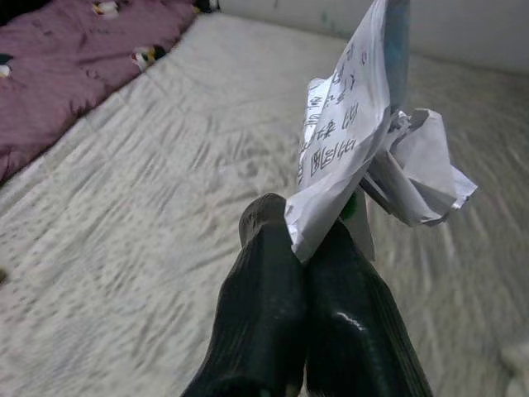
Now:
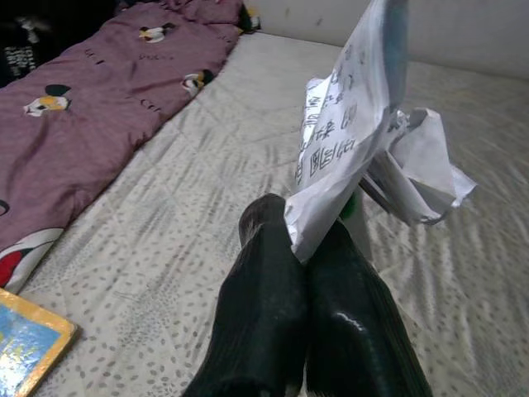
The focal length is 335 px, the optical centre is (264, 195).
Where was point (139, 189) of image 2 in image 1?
[77, 153]
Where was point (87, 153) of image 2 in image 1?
[25, 117]
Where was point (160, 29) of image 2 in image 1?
[114, 4]
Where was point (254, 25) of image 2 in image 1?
[212, 4]
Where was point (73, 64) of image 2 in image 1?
[19, 34]
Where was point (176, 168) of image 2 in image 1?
[117, 134]
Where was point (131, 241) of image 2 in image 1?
[64, 198]
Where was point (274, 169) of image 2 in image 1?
[214, 138]
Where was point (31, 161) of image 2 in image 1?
out of view
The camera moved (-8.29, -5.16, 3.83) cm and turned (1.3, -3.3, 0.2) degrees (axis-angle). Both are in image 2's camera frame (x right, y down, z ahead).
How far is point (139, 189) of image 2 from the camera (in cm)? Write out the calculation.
Match in image 1: (77, 153)
Lens distortion: small
With the camera's turn undone = (77, 153) rotated by (-1.3, 3.3, -0.2) degrees = (102, 162)
Disparity in x = 102 − 139 = -37 px
Pixels from centre = 102 − 264 = -162 px
Depth = (focal length × move right − pixels from centre × move ahead) ÷ disparity = (335 × (-8.29) − (-162) × 3.83) ÷ (-37) = (-2777.15 − (-620.46)) ÷ (-37) = -2156.69 ÷ (-37) = 58.3 cm
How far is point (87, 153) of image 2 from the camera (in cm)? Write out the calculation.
Match in image 1: (25, 117)
Lens distortion: small
With the camera's turn undone = (25, 117) rotated by (-1.3, 3.3, -0.2) degrees = (54, 129)
Disparity in x = 54 − 87 = -33 px
Pixels from centre = 54 − 264 = -210 px
Depth = (focal length × move right − pixels from centre × move ahead) ÷ disparity = (335 × (-8.29) − (-210) × 3.83) ÷ (-33) = (-2777.15 − (-804.3)) ÷ (-33) = -1972.85 ÷ (-33) = 59.8 cm
